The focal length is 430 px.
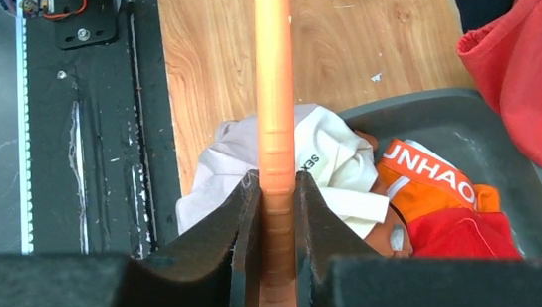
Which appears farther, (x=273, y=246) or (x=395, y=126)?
(x=395, y=126)

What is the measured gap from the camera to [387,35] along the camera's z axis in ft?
1.532

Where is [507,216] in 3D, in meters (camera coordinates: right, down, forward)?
(0.228, 0.061, 0.401)

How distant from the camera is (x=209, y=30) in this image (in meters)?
0.489

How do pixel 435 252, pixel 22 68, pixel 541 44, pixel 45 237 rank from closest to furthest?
pixel 541 44, pixel 435 252, pixel 45 237, pixel 22 68

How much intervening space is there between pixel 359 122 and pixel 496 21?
14.5 centimetres

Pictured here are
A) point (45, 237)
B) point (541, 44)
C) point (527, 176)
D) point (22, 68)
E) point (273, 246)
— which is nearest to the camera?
point (273, 246)

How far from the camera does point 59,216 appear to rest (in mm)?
453

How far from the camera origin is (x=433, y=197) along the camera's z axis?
0.381 metres

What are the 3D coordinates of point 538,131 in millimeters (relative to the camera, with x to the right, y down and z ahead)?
(223, -18, 341)

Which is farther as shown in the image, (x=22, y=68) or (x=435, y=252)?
(x=22, y=68)

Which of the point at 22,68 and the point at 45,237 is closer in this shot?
the point at 45,237

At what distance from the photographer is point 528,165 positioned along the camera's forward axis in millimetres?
370

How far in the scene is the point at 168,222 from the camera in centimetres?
45.0

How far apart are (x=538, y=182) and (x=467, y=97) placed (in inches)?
3.78

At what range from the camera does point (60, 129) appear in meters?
0.474

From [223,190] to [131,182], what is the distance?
134 millimetres

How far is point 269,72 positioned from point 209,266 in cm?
6.4

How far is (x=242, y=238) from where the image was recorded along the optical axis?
0.299ft

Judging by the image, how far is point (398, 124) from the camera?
0.415 meters

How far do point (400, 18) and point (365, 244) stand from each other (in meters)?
0.442

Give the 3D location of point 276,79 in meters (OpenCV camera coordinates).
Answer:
(0.002, -0.021, 0.121)

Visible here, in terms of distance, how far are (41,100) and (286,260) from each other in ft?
1.477
